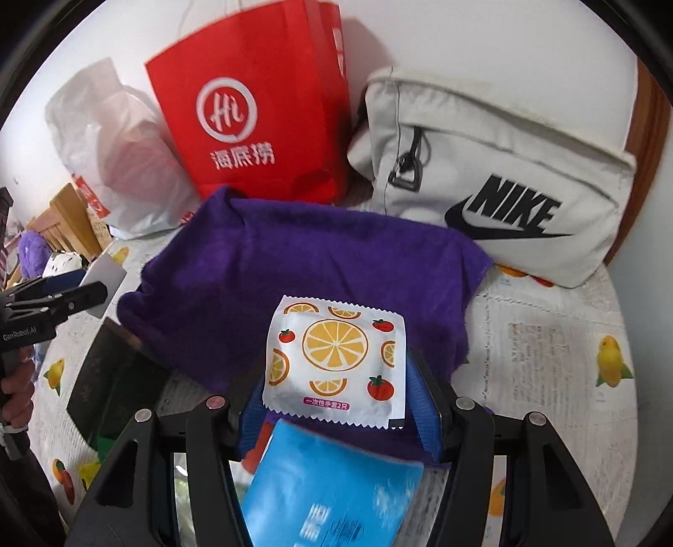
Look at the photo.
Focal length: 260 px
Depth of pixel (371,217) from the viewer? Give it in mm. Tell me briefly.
Along the camera's viewing axis, pixel (371,217) is 261 millimeters out.
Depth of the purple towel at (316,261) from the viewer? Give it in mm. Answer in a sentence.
The distance from the camera to the purple towel at (316,261) comes out to 269 millimeters.
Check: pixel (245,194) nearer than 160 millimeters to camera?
no
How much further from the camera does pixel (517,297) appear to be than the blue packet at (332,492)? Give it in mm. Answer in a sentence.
Measured from the camera, pixel (517,297) sits behind the blue packet at (332,492) by 123 millimeters.
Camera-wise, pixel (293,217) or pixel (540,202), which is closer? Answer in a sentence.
Between pixel (293,217) and pixel (540,202), the one more in the foreground is pixel (540,202).
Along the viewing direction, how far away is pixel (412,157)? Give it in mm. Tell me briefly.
The image puts pixel (412,157) at a depth of 218 millimeters.
